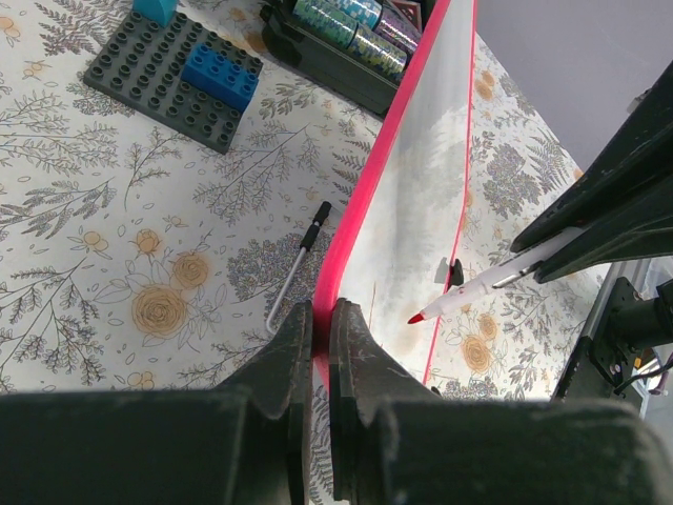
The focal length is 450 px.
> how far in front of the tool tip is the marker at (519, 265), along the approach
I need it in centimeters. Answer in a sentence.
Ignoring sideways offset, the marker at (519, 265) is ahead of the fingertips along the approach axis by 3.7 centimeters.
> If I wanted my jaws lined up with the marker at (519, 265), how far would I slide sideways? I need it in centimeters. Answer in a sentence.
To line the gripper up with the marker at (519, 265), it needs to move 8.0 centimeters to the right.
